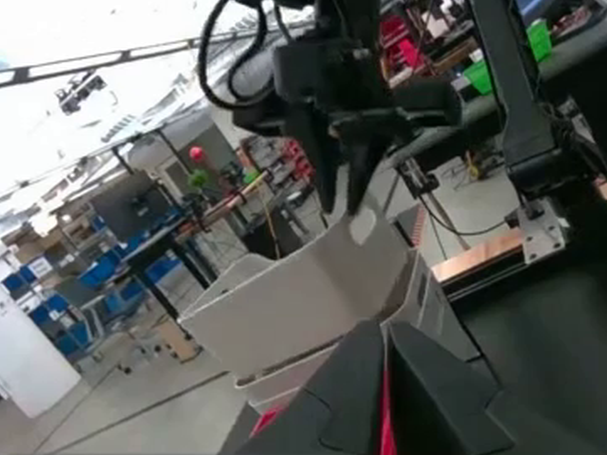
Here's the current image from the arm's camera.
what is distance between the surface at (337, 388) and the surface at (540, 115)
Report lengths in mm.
587
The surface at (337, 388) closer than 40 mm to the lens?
no
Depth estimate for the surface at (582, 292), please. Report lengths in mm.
570
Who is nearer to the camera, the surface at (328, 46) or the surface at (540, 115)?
surface at (328, 46)
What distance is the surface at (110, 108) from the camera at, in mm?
4974
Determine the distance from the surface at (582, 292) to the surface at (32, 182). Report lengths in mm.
5061
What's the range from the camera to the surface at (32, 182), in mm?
4859
